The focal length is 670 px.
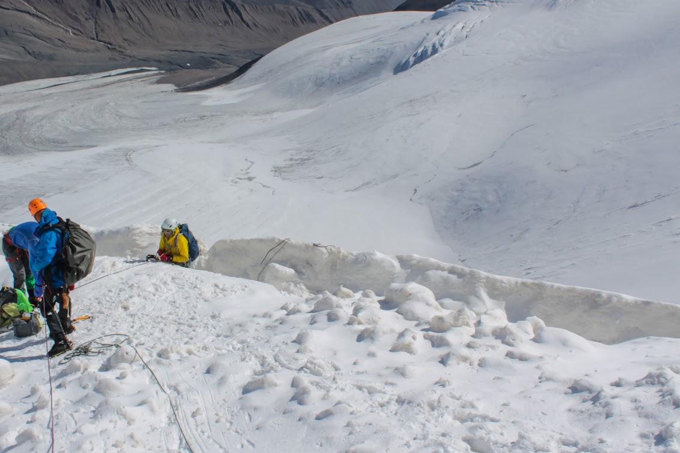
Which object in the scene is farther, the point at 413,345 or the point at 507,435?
the point at 413,345

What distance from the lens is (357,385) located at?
3814 mm

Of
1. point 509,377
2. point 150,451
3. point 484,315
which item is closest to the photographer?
point 150,451

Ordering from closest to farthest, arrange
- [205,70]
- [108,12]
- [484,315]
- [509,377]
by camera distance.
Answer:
[509,377] → [484,315] → [205,70] → [108,12]

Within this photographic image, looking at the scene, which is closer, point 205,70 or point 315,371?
point 315,371

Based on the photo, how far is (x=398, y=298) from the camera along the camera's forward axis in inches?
198

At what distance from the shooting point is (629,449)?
3122mm

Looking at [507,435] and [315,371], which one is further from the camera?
[315,371]

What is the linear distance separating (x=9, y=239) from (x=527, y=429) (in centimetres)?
354

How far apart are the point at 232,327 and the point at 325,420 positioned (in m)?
1.46

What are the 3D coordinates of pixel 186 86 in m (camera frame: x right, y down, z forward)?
(-7.21, -6.60, 31.09)

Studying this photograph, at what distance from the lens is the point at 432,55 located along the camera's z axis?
18865 millimetres

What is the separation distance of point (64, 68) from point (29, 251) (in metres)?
38.8

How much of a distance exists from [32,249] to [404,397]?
8.08 feet

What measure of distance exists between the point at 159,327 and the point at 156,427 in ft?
4.29

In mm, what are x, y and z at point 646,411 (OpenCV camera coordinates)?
(1456, 882, 3376)

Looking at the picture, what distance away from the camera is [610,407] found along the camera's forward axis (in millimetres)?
3452

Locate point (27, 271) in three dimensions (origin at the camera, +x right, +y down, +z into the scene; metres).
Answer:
(-2.23, 0.33, 4.68)

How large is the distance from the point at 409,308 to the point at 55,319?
94.4 inches

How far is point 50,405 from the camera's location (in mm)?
3629

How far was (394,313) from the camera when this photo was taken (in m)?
4.78

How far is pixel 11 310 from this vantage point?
458 centimetres

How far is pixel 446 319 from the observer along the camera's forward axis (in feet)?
14.8
